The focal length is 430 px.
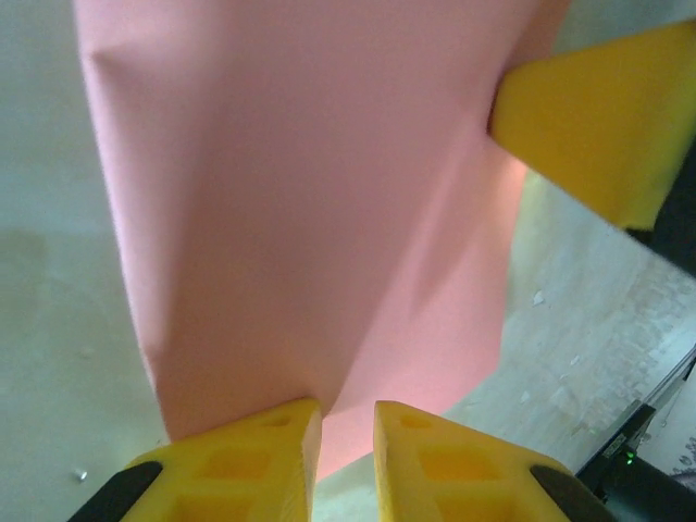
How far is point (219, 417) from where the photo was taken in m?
0.08

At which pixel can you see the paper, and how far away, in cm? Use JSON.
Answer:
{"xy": [305, 196], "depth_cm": 7.0}

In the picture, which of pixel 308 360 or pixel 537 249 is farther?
pixel 537 249

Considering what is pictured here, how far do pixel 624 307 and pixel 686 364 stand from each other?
16.96 inches

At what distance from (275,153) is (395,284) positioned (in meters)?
0.04

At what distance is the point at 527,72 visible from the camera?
84mm

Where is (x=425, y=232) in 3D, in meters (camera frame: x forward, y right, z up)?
(0.094, 0.019, 0.007)

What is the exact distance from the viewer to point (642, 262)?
0.707 feet

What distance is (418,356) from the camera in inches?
4.41

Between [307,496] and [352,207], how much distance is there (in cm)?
5.6

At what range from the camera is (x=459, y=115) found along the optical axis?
8.6 cm

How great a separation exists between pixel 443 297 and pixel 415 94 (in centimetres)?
5.2

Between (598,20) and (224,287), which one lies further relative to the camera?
(598,20)

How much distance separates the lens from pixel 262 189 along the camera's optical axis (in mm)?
65

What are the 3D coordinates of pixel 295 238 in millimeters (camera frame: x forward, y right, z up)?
(72, -8, 4)

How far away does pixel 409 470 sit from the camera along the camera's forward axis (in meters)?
0.06

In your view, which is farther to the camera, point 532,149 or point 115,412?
point 532,149

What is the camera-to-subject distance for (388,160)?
7.9cm
